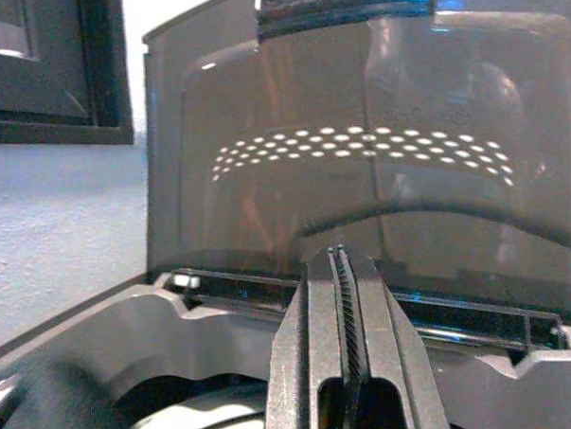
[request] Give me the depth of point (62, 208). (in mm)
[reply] 486 millimetres
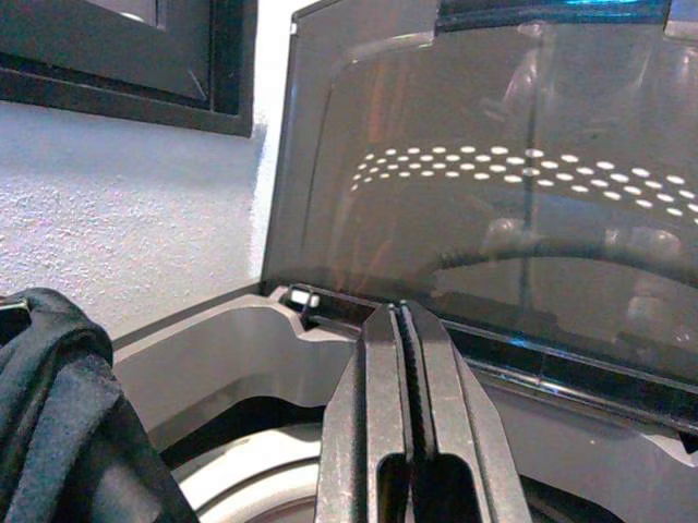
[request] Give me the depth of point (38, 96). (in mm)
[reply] 352 millimetres
